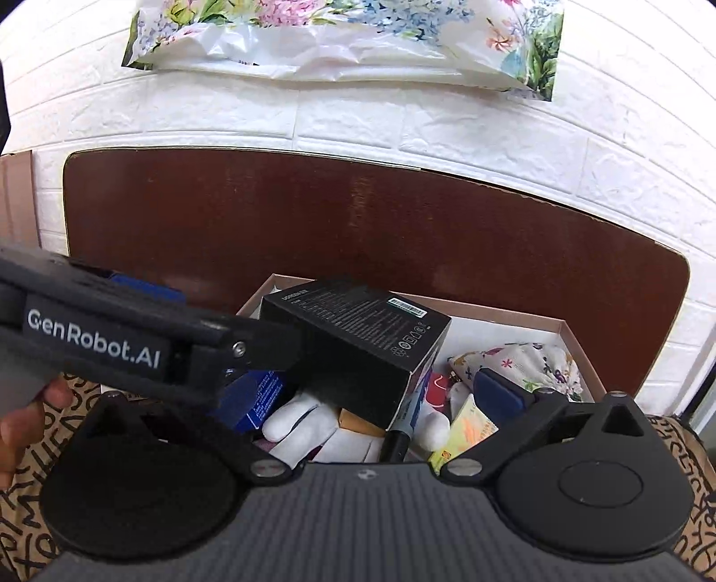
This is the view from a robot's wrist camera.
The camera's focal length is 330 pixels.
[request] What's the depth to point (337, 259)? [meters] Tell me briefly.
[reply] It's roughly 0.317 m from the lens.
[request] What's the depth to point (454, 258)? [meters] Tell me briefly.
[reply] It's roughly 0.301 m from the lens.
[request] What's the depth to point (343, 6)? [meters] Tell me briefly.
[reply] It's roughly 0.213 m from the lens.
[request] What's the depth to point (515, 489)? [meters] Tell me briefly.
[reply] It's roughly 0.047 m from the lens.
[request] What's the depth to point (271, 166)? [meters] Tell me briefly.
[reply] It's roughly 0.291 m from the lens.
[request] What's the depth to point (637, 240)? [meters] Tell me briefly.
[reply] It's roughly 0.264 m from the lens.
